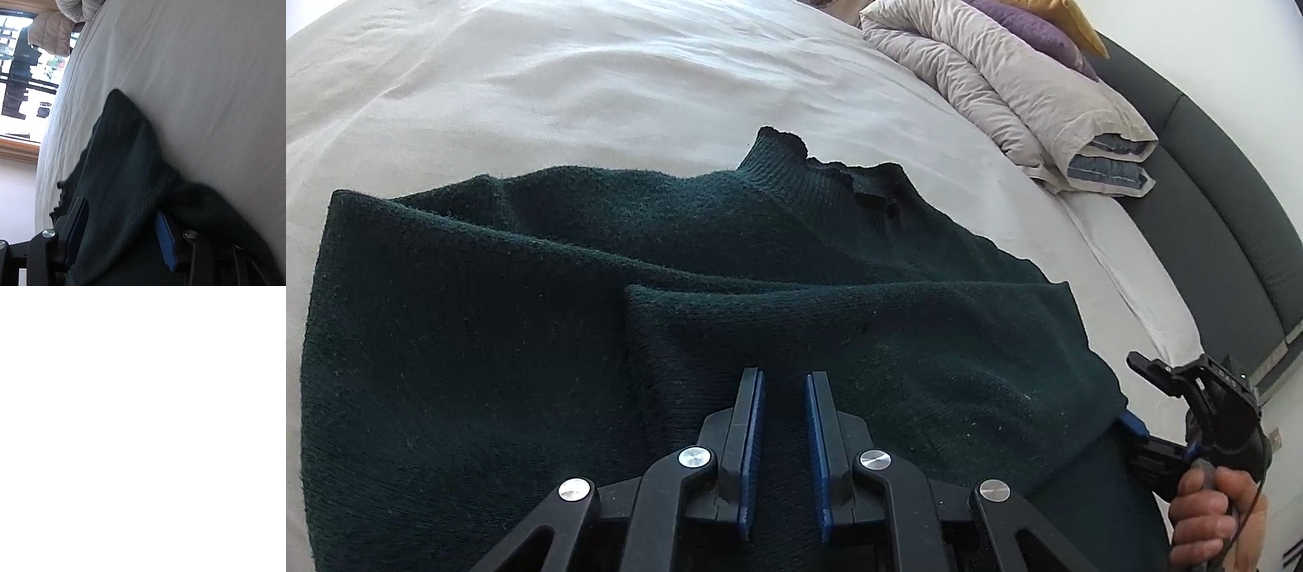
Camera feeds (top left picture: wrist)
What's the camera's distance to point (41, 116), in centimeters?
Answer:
~338.9 centimeters
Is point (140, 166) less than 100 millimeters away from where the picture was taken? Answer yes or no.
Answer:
no
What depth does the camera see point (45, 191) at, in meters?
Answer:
~0.573 meters
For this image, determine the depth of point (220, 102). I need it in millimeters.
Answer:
~100 millimeters
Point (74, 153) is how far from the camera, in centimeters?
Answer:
~33.3 centimeters
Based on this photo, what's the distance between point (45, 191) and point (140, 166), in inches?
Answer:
~23.5 inches
